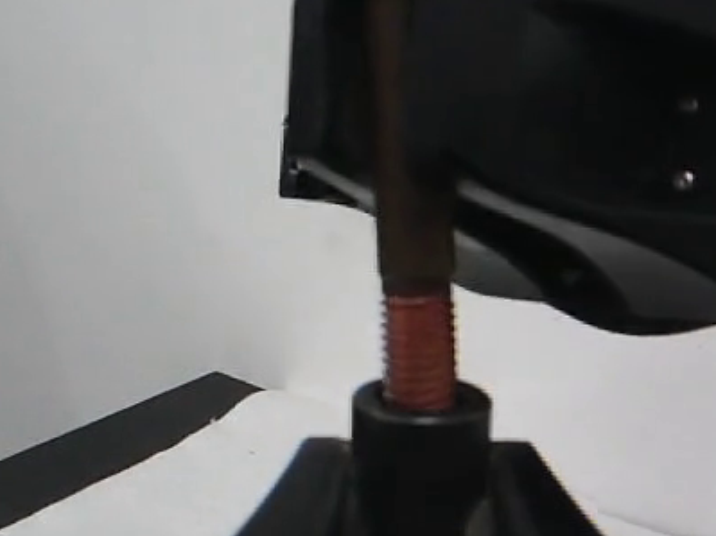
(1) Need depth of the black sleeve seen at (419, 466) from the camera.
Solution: From the lens, the black sleeve seen at (419, 466) is about 10.3 centimeters away.
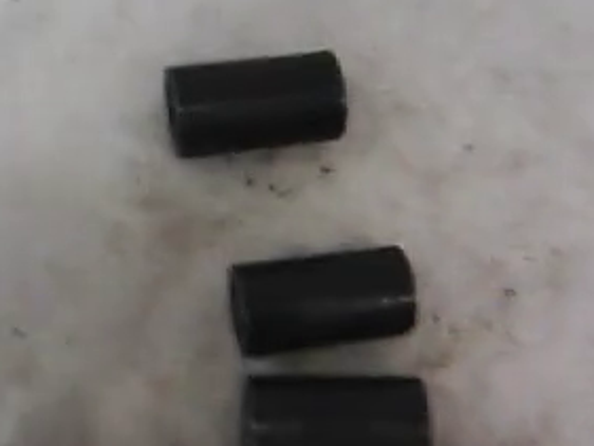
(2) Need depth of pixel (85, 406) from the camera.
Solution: From the lens, pixel (85, 406) is about 19.7 centimeters away.
